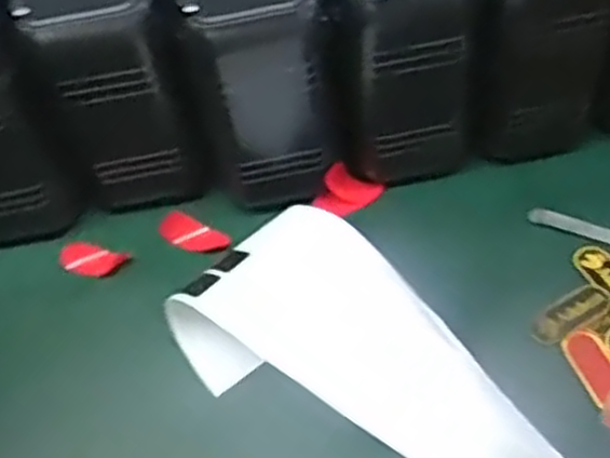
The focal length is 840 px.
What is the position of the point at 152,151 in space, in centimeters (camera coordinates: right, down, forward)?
(-8.7, -4.5, 48.6)

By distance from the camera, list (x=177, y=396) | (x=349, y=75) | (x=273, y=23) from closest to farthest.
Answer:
(x=273, y=23), (x=349, y=75), (x=177, y=396)

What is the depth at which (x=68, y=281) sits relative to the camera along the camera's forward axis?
496mm

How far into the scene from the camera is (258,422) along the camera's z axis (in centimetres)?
50.4

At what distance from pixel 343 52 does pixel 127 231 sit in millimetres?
173

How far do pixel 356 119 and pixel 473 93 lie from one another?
0.073 m

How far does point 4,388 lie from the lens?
476 mm

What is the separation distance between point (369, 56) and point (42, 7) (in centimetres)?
16.4

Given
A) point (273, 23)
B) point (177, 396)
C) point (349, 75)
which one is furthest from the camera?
point (177, 396)

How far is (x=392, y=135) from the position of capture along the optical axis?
490mm

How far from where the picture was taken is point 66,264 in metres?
0.502

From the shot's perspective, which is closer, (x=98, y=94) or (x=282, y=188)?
(x=98, y=94)

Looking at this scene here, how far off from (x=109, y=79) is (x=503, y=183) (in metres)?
0.237

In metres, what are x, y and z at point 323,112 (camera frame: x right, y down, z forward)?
(0.010, -0.065, 0.466)

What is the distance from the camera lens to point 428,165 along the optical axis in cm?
52.9

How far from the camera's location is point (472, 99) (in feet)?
1.614

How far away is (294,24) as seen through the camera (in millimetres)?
404

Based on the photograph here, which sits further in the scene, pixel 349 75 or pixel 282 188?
pixel 282 188

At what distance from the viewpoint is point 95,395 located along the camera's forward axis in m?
0.492

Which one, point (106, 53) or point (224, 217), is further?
point (224, 217)

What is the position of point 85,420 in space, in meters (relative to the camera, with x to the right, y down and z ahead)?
(-0.124, 0.108, 0.492)

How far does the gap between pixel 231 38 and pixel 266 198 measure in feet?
0.439

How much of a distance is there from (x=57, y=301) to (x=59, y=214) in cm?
5.3
